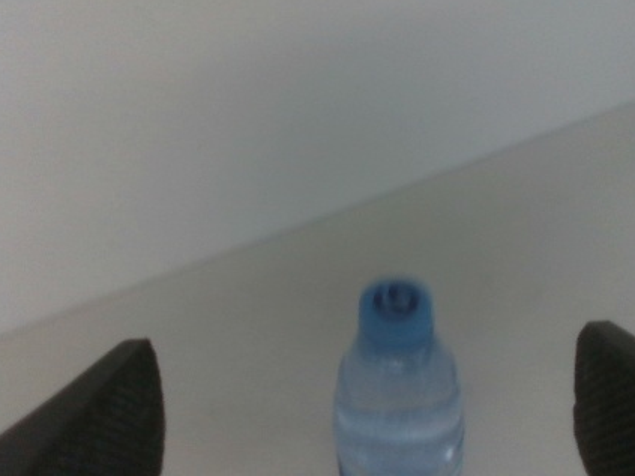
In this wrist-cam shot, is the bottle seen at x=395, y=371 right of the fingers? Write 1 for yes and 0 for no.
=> 1
